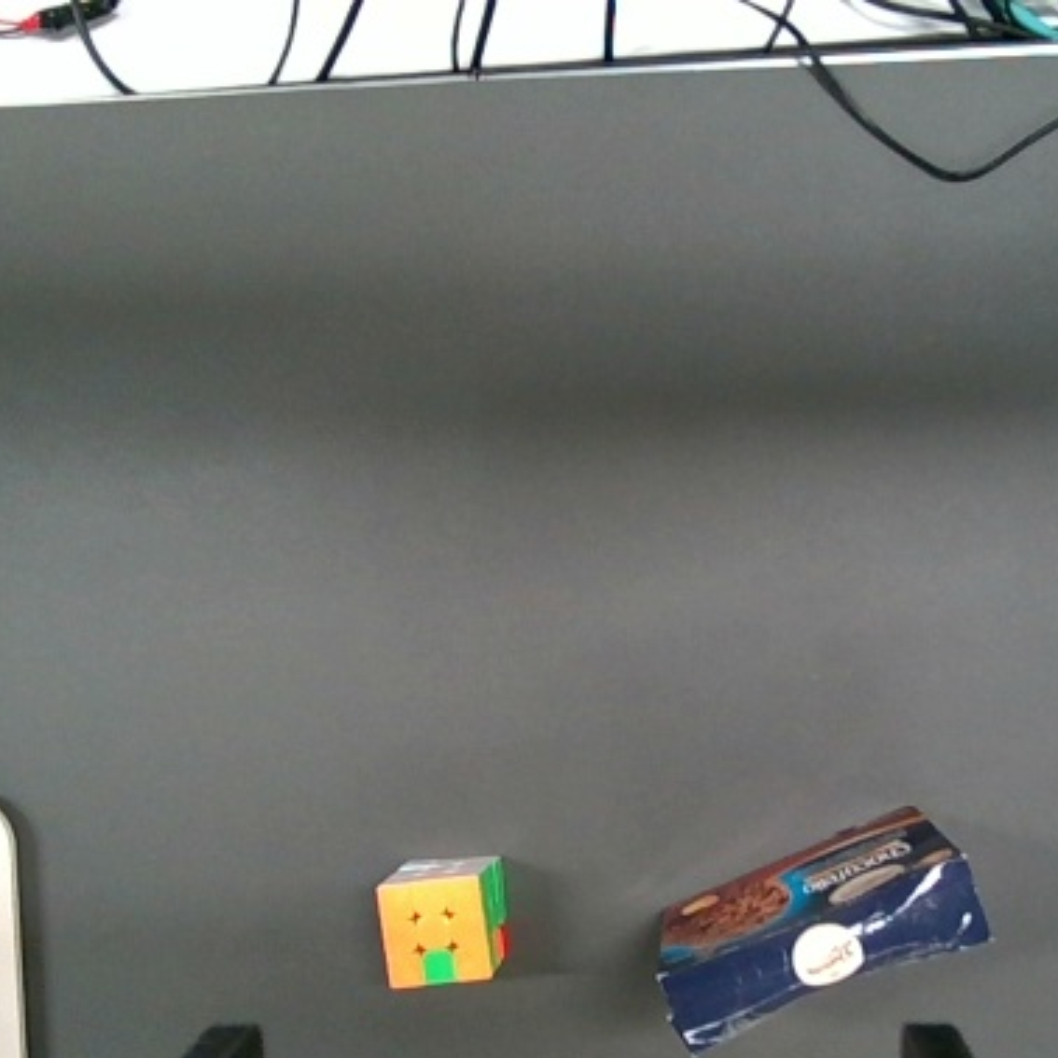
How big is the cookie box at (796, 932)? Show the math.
True span ≈ 15.7 cm
Opposite edges: (663, 984), (968, 865)
Span in the image = √((968 - 663)² + (984 - 865)²) = 327 px
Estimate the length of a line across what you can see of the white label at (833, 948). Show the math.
True span ≈ 3.2 cm
Opposite edges: (797, 968), (857, 937)
Span in the image = √((857 - 797)² + (968 - 937)²) = 68 px
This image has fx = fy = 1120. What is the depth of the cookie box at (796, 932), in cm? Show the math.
Depth = focal length · true span / span in the image = 1120 · 15.7 / 327 = 53.8 cm
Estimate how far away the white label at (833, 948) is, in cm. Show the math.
Depth = focal length · true span / span in the image = 1120 · 3.2 / 68 = 52.7 cm
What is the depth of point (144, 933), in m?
0.644
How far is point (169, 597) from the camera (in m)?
0.628
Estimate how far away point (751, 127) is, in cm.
60.4
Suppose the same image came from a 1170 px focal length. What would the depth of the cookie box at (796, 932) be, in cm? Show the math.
Depth = focal length · true span / span in the image = 1170 · 15.7 / 327 = 56.2 cm
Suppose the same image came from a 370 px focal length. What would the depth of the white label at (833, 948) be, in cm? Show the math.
Depth = focal length · true span / span in the image = 370 · 3.2 / 68 = 17.4 cm
